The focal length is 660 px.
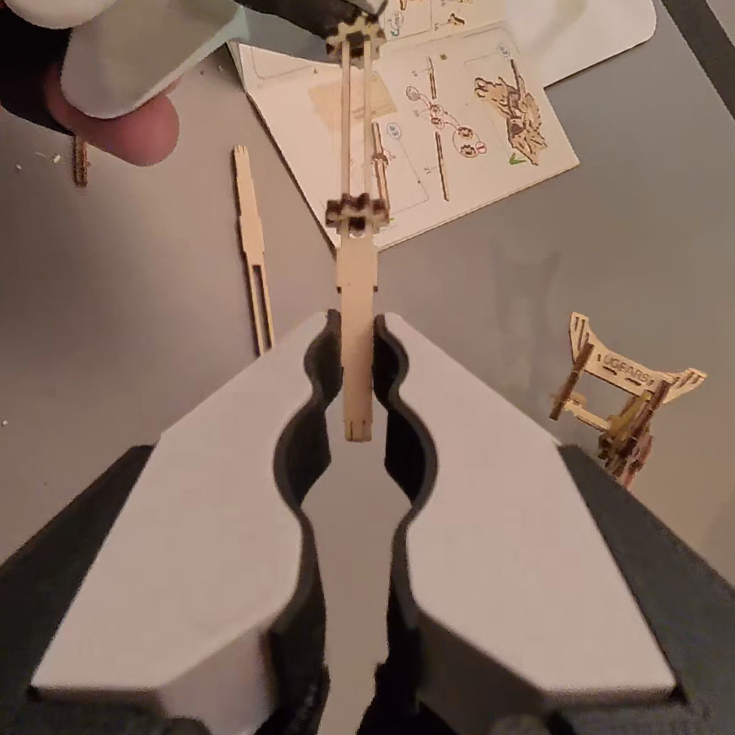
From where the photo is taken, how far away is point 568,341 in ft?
1.089

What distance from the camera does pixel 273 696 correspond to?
0.072 meters

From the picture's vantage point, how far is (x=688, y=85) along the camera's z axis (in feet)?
1.420

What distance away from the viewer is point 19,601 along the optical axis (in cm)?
7.0

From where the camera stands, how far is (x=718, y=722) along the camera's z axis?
0.061m

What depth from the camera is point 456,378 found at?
11.1cm

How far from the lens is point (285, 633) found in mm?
69

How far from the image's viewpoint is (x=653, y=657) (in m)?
0.066

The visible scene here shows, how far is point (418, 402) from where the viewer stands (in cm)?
10.3
